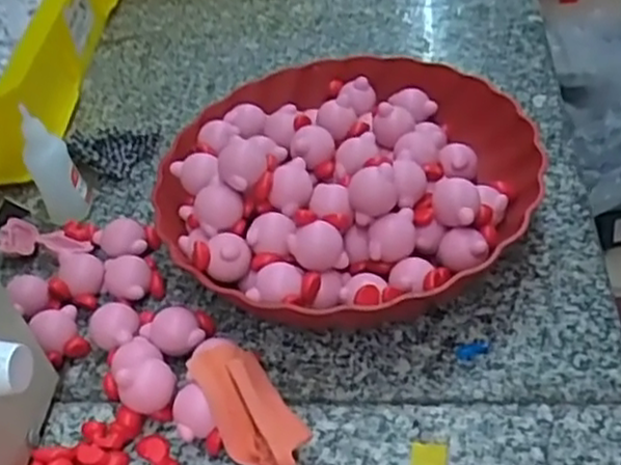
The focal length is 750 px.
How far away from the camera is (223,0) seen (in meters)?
0.819

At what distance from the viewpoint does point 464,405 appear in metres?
0.399

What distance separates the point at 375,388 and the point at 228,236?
12.4cm

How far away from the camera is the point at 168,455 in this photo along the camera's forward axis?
387mm

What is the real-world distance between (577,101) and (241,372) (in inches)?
63.37

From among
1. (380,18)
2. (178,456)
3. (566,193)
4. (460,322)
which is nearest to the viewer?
(178,456)

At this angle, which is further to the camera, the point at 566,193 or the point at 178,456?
the point at 566,193

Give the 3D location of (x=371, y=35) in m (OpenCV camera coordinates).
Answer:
(0.058, -0.186, 0.711)

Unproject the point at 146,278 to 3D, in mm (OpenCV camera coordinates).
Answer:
(-106, 30, 484)

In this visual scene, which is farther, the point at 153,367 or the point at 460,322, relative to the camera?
the point at 460,322

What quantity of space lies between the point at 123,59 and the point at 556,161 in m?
0.440

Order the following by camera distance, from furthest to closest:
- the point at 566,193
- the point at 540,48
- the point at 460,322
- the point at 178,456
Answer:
the point at 540,48 → the point at 566,193 → the point at 460,322 → the point at 178,456

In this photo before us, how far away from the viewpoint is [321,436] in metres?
0.392

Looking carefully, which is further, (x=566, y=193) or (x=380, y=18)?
(x=380, y=18)

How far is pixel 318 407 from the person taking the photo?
40.7 cm

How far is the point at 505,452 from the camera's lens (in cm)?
37.2

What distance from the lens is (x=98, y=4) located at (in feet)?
2.604

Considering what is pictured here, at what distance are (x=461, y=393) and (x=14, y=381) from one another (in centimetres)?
22.9

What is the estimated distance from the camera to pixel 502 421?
0.385 metres

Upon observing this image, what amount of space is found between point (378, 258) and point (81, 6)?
0.462 metres

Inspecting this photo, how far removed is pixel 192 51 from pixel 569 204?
1.343 ft

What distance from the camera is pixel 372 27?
2.359 feet

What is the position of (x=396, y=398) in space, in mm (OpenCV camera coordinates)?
(47, 91, 411)
